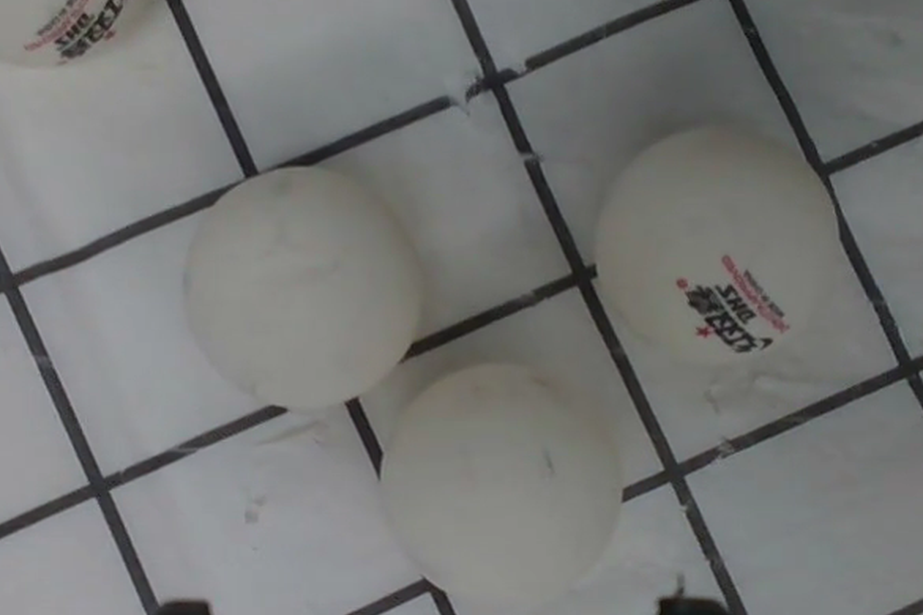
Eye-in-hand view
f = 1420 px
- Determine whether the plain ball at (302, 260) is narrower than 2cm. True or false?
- False.
